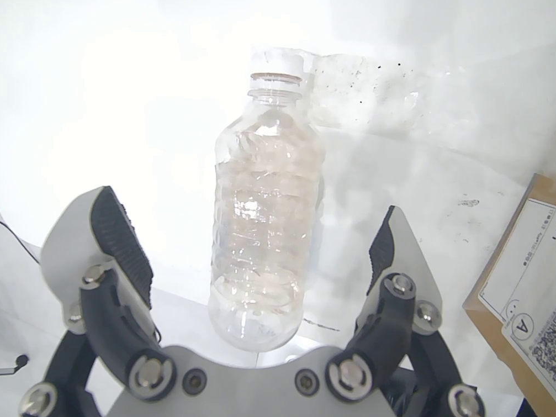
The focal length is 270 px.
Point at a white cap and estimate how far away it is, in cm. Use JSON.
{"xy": [276, 60], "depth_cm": 13.8}
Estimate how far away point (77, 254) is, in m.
0.088
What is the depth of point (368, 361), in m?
0.063
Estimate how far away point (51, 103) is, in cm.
22.6
